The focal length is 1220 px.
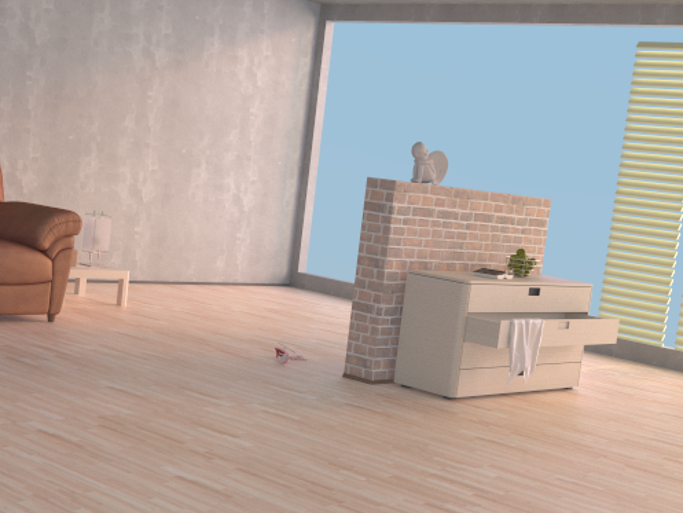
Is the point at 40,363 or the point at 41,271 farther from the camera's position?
the point at 41,271

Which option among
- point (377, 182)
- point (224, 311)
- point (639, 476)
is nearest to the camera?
point (639, 476)

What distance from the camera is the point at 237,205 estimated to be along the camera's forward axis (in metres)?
10.3

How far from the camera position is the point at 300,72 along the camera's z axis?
1065 cm

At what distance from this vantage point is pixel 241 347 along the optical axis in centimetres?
704

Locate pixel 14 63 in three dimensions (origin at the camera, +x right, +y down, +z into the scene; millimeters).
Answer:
(-2273, -1334, 8704)

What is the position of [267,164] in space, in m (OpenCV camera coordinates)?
(-0.63, -0.78, 10.51)

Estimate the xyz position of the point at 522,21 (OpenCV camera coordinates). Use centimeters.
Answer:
(137, -177, 923)

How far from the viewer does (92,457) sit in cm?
420

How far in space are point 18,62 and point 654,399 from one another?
4947 millimetres

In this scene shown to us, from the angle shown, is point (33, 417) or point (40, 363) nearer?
point (33, 417)

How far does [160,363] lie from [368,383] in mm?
1069

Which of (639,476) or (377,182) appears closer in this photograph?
(639,476)

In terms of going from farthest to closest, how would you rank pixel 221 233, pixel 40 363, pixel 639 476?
pixel 221 233, pixel 40 363, pixel 639 476

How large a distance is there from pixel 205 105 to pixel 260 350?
11.4ft

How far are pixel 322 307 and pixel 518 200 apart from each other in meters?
2.88

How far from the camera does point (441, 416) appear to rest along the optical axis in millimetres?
5651

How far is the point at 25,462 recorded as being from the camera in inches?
159

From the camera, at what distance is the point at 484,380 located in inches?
245

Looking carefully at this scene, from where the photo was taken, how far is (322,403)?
562 centimetres

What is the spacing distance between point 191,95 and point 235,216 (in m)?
1.11

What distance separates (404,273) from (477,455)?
5.43 feet

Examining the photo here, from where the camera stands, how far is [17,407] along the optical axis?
4.83 meters
